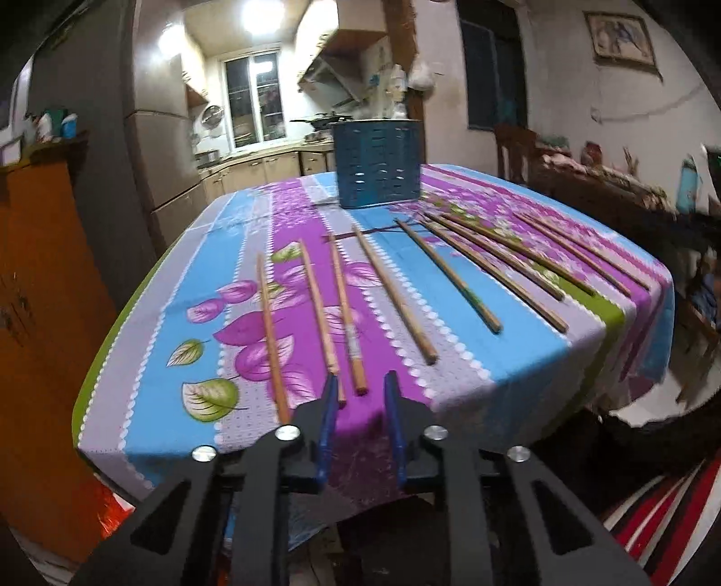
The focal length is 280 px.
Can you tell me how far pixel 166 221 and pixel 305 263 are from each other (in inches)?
31.38

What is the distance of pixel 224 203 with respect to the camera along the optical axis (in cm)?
61.4

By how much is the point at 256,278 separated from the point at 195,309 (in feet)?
0.23

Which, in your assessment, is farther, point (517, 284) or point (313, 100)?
point (313, 100)

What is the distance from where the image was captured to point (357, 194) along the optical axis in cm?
41.4

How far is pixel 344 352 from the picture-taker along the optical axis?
17.7cm

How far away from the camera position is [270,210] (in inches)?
18.67

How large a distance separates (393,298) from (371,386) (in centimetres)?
8.7

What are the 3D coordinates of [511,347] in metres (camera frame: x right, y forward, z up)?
(0.101, 0.165, -0.027)

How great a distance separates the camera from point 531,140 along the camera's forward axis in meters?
1.58

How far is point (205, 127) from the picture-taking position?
2.49 meters

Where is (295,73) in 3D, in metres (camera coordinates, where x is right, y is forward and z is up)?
(-0.819, 2.539, 2.980)

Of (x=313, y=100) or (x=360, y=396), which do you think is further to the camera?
(x=313, y=100)

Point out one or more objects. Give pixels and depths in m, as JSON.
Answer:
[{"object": "tablecloth", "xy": [518, 361], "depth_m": 0.155}, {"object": "blue holder", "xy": [377, 165], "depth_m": 0.391}]

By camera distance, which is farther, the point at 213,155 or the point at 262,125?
the point at 262,125

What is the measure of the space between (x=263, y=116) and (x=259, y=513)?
389.0 cm

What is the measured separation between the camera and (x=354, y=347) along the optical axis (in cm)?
17.4

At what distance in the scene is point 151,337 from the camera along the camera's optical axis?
0.20 metres
